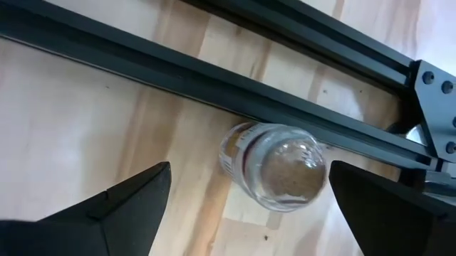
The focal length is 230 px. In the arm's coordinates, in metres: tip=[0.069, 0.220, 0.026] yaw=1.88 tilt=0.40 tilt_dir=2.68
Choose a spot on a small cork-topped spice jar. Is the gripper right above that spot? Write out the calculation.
Small cork-topped spice jar: at (271, 157)
Spot straight below the gripper: (251, 170)
Gap right in the image ~ 0.005 m
Gap up in the image ~ 0.008 m
Image right, in the arm's axes = (cos(yaw), sin(yaw)) = (cos(1.88), sin(1.88)) = (-0.304, 0.953)
Image up, in the arm's axes = (-sin(yaw), cos(yaw)) = (-0.953, -0.304)
Move = gap right * image right + gap up * image up = 0.005 * (-0.304, 0.953) + 0.008 * (-0.953, -0.304) = (-0.009, 0.002) m
New position = tip + move = (0.069, 0.220) + (-0.009, 0.002) = (0.060, 0.222) m
Length of the move = sqrt((-0.009)**2 + 0.002**2) = 0.009 m
Lined up (within 0.02 m)? 0.009 < 0.02, so yes
